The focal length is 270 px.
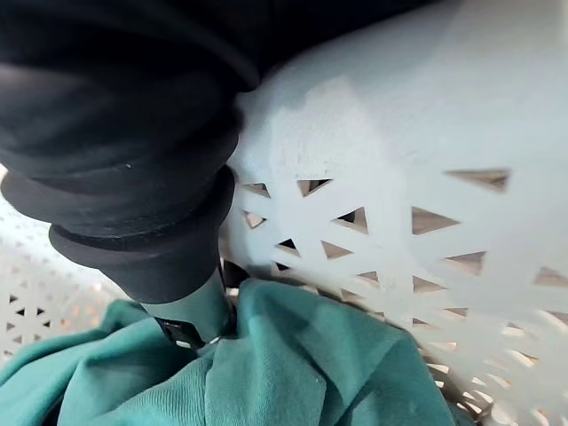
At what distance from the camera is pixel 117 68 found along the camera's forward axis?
4.0cm

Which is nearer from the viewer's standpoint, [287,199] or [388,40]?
[388,40]

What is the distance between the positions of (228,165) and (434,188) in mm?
49

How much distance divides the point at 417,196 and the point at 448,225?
11mm

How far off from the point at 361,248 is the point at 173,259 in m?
0.050

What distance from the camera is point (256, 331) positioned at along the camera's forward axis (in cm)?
8.7

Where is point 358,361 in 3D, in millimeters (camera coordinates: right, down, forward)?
(26, 43, 85)

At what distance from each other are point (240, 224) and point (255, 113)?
0.038 meters

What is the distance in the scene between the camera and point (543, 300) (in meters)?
0.066

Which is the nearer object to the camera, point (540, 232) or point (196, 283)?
point (540, 232)

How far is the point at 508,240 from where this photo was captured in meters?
0.060

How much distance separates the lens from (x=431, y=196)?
0.200 feet

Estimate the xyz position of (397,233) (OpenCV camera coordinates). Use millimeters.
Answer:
(31, 3, 69)

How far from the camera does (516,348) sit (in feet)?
0.265

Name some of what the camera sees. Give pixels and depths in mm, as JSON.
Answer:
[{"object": "teal garment", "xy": [293, 374], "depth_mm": 80}, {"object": "wall", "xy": [399, 160], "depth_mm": 58}]

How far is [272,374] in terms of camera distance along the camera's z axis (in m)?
0.078

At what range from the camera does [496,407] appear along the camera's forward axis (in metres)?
0.108

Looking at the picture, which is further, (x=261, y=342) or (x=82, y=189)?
(x=261, y=342)
